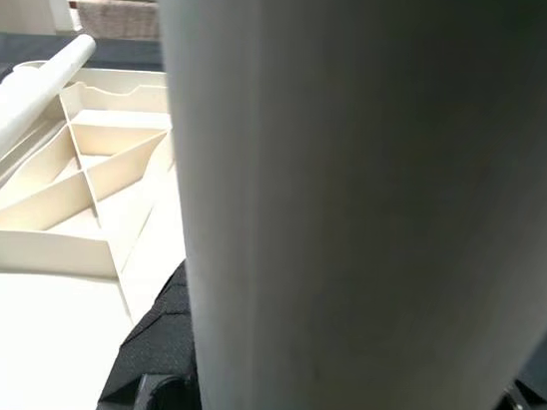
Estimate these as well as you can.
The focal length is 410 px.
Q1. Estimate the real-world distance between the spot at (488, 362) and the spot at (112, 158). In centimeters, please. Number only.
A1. 31.4

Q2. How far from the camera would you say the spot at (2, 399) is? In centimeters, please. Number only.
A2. 19.0

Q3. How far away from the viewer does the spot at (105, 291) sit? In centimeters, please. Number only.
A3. 24.5

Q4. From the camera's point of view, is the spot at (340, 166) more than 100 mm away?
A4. No

